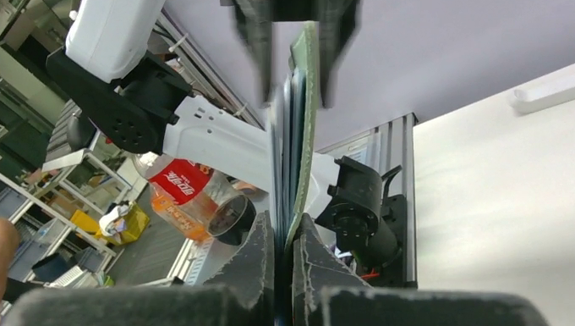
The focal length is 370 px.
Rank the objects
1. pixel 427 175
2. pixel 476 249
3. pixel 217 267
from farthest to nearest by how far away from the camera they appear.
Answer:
1. pixel 217 267
2. pixel 427 175
3. pixel 476 249

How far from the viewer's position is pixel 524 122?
512mm

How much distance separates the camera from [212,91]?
0.737 metres

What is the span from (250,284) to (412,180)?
21.00 inches

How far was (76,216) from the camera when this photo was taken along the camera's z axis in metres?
3.703

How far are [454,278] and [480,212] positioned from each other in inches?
3.76

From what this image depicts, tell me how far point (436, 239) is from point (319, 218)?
0.544ft

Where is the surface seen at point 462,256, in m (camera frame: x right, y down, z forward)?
(0.208, 0.110, 0.426)

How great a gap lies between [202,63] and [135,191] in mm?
3807

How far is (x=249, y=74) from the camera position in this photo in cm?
72.0

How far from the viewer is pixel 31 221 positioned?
10.613ft

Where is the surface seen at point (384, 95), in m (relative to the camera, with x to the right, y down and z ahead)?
(0.182, -0.126, 0.688)

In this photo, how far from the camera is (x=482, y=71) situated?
2.015ft

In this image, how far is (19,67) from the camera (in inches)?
176.98

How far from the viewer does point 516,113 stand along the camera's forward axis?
532 millimetres

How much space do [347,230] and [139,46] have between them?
290mm

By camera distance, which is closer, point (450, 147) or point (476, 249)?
point (476, 249)

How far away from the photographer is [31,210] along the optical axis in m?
3.256

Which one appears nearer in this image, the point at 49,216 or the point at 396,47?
the point at 396,47

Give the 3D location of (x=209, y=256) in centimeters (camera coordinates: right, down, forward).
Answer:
(-16.8, 20.0, 77.8)

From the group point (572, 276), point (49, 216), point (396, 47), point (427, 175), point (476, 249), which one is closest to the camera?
point (572, 276)

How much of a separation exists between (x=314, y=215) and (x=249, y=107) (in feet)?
1.336

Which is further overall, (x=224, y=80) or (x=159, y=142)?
(x=224, y=80)
